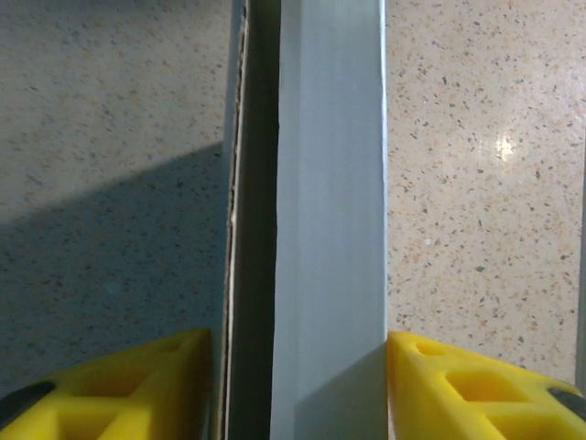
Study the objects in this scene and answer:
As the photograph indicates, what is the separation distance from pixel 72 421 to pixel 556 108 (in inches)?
11.64

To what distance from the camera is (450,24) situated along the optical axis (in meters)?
0.240

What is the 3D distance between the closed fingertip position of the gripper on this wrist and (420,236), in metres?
0.151

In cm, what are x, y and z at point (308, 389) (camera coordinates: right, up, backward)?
(0.3, -3.8, -7.9)

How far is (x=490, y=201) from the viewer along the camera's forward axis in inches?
8.86

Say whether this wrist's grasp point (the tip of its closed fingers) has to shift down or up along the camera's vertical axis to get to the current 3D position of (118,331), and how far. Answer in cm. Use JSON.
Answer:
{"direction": "down", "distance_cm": 3.1}

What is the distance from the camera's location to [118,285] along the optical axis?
21.1 centimetres

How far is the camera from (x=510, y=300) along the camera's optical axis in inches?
8.55

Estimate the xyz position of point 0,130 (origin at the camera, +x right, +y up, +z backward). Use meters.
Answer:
(-0.183, 0.056, -0.221)

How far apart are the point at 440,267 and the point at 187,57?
0.210 meters

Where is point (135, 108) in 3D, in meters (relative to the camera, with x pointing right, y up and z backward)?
(-0.100, 0.070, -0.225)

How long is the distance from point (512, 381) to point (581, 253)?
213mm

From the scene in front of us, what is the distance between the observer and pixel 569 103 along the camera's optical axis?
23.6cm

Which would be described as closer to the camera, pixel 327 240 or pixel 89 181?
pixel 327 240

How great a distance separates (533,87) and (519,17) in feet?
0.167

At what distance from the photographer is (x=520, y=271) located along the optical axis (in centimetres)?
22.0

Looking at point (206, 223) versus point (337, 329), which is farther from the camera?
point (206, 223)

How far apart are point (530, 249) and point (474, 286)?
0.044 metres

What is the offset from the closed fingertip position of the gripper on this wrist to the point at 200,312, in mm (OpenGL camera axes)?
(-56, -20, -117)

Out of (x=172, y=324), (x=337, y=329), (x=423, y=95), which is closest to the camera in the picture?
(x=337, y=329)

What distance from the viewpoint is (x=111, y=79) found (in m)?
0.227

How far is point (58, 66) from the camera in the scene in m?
0.227

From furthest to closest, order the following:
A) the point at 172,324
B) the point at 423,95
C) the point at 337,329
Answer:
the point at 423,95 → the point at 172,324 → the point at 337,329

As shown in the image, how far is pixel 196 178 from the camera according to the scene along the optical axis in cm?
22.1

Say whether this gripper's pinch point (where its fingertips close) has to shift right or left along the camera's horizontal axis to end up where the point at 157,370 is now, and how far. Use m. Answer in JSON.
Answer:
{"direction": "left", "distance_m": 0.027}

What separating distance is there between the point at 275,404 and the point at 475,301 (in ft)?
0.593
